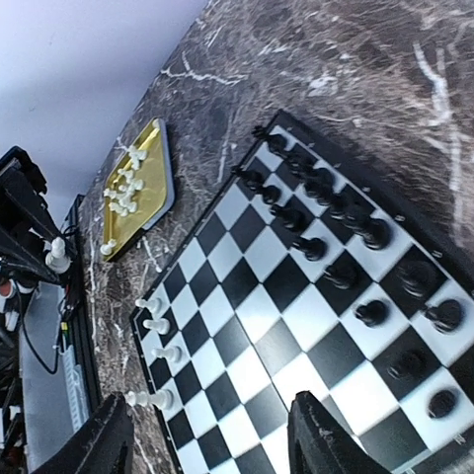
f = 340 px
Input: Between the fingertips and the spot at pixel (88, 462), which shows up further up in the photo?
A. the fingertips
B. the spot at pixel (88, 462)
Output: A. the fingertips
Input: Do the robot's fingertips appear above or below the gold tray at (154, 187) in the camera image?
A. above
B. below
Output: B. below
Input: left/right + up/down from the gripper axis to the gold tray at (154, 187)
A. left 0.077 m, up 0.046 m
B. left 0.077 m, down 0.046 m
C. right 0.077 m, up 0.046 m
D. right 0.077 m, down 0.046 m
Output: B. left 0.077 m, down 0.046 m
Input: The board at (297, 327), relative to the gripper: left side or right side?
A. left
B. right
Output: B. right
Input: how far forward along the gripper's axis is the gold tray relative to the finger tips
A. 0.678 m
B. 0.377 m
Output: B. 0.377 m
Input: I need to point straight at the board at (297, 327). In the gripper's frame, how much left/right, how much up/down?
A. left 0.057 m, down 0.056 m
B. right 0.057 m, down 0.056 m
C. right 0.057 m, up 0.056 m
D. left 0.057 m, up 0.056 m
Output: B. right 0.057 m, down 0.056 m
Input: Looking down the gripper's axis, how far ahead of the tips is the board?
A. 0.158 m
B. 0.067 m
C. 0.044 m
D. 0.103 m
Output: D. 0.103 m
